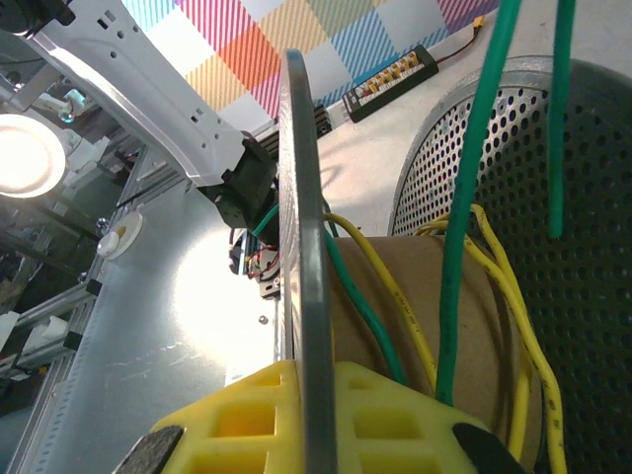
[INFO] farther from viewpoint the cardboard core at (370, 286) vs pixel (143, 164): Pixel (143, 164).
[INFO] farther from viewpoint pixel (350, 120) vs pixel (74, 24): Pixel (350, 120).
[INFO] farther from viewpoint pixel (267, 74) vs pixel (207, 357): Pixel (267, 74).
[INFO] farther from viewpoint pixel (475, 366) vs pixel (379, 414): Pixel (475, 366).
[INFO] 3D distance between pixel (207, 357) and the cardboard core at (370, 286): 42.8 cm.
